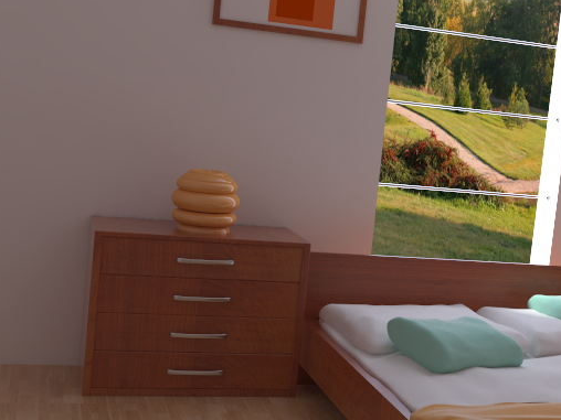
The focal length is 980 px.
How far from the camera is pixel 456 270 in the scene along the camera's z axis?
4.15m

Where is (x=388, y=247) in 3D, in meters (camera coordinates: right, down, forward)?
(0.73, 0.25, 6.57)

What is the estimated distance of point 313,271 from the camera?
13.2 ft

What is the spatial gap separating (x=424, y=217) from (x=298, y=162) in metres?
2.57

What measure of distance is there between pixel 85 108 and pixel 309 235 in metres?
1.07

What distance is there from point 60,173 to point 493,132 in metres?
3.49

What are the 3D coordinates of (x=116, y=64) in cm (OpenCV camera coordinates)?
(-65, -58, 398)

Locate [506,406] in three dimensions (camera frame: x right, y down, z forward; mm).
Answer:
(671, 586, 2865)

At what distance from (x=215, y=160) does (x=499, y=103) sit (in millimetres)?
3044

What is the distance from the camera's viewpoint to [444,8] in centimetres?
643

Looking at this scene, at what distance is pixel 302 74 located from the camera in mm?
4150

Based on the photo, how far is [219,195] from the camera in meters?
3.81

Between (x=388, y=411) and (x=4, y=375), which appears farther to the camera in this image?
(x=4, y=375)

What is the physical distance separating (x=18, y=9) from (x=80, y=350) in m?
1.37

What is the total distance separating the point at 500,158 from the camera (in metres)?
6.59

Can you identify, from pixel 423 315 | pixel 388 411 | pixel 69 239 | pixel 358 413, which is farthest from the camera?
pixel 69 239

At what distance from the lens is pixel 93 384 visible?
3.72 m

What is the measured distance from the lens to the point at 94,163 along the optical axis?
13.2 feet

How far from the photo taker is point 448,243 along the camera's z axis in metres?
6.63

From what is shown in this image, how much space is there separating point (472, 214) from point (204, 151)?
301 centimetres

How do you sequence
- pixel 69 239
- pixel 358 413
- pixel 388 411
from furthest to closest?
pixel 69 239, pixel 358 413, pixel 388 411

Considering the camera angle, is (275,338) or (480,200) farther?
(480,200)

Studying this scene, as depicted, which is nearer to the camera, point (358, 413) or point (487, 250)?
point (358, 413)
